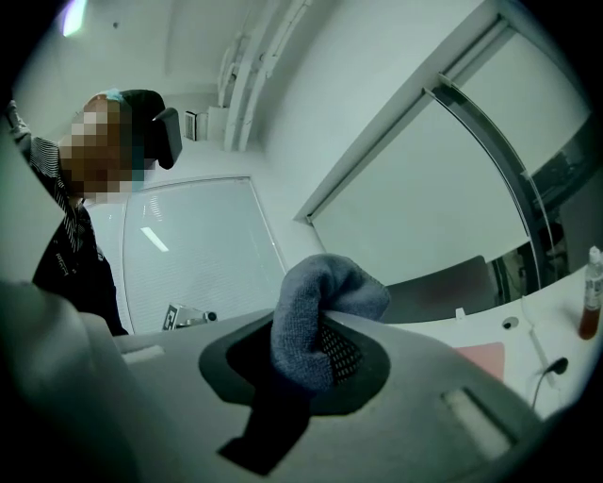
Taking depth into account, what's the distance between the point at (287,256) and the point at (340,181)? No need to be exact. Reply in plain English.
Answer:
About 72 centimetres apart.
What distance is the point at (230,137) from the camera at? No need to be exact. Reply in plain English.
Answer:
It's roughly 125 centimetres from the lens.
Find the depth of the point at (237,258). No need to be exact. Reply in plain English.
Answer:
Close to 101 centimetres.
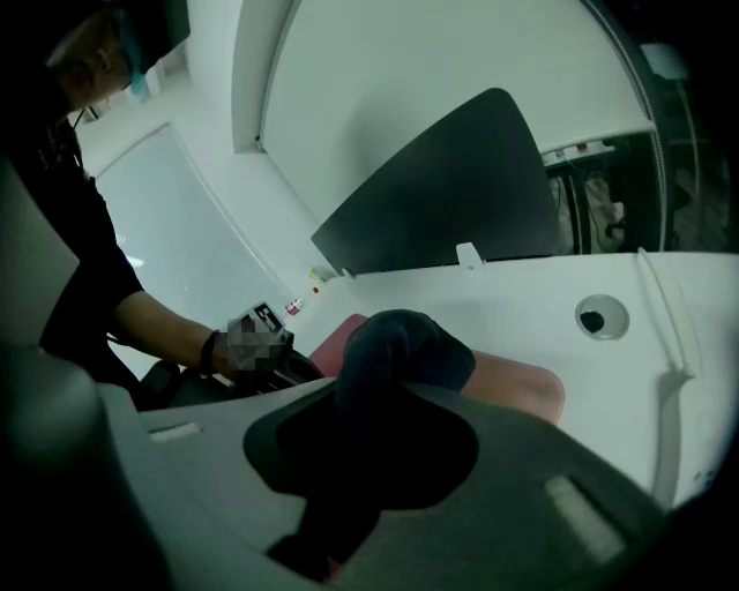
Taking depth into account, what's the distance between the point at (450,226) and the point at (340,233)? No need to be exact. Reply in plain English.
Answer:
About 36 centimetres apart.
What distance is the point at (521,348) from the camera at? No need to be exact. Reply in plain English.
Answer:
It's roughly 16 centimetres from the lens.
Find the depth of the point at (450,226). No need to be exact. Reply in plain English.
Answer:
Close to 28 centimetres.
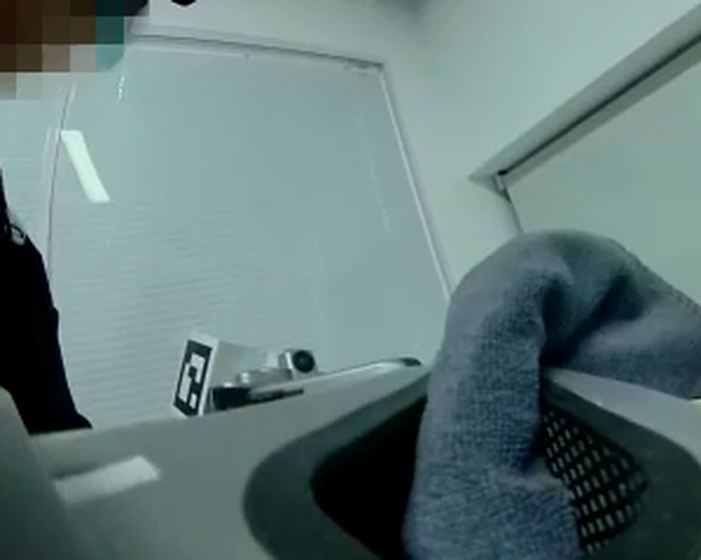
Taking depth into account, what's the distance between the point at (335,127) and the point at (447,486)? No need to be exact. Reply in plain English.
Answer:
About 134 centimetres apart.
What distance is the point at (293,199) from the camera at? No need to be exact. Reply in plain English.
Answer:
It's roughly 117 centimetres from the lens.
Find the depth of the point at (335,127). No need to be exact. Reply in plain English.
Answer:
Close to 128 centimetres.
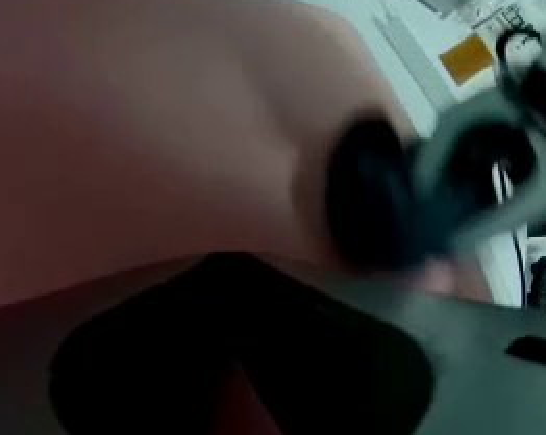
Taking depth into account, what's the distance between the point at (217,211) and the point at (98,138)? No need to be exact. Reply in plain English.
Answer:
About 6 centimetres apart.
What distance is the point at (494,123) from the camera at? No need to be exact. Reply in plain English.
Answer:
It's roughly 18 centimetres from the lens.
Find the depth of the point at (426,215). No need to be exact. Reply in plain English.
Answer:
Close to 16 centimetres.
